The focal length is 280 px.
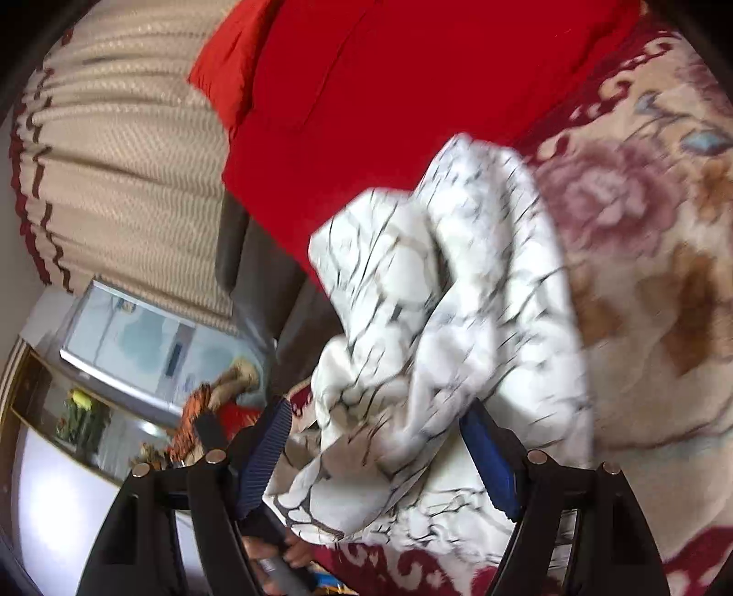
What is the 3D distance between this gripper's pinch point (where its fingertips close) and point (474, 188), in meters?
0.13

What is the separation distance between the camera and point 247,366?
99.7cm

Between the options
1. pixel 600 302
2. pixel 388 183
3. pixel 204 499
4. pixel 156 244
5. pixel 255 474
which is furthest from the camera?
pixel 156 244

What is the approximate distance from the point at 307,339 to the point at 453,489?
66.9 cm

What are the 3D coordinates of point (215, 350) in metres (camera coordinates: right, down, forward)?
(-0.753, 0.138, 1.218)

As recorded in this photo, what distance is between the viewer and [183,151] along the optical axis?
0.65 metres

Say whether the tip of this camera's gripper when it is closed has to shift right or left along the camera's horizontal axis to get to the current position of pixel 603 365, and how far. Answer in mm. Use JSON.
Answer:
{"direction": "right", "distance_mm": 110}

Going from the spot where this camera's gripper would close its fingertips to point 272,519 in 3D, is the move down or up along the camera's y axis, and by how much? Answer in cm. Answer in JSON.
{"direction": "down", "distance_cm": 15.3}

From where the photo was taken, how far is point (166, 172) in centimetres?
69.1

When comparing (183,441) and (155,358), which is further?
(155,358)

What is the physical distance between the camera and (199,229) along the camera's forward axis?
2.921ft

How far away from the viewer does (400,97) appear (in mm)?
311

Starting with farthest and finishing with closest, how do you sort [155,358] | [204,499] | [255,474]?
[155,358], [255,474], [204,499]

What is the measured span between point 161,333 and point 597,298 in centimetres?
151.3

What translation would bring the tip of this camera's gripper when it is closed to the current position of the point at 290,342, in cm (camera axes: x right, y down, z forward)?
(-23.9, 2.2, 68.2)

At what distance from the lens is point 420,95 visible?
0.966ft

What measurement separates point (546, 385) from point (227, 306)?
135.6 cm

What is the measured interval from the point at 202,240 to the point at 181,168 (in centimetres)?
31.5

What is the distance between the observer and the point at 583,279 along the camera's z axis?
12.2 cm

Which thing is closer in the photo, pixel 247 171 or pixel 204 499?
pixel 204 499

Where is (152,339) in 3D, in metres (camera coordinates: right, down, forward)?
(-1.060, 0.082, 1.064)

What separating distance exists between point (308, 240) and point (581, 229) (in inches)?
19.67

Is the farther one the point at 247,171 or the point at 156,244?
the point at 156,244

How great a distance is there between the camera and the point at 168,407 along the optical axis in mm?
992

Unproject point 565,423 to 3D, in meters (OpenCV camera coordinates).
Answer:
(0.082, 0.043, 0.092)

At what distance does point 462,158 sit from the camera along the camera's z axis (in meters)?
0.15

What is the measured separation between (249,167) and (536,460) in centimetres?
70.1
